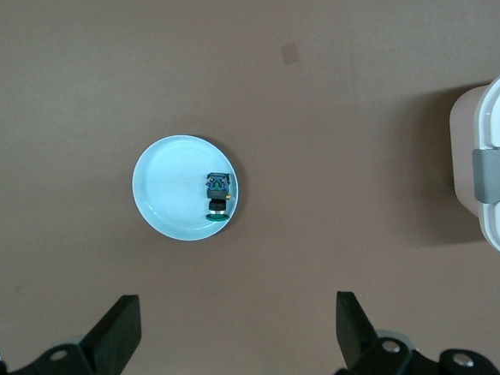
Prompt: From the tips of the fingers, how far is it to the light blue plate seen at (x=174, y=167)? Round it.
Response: Around 44 cm

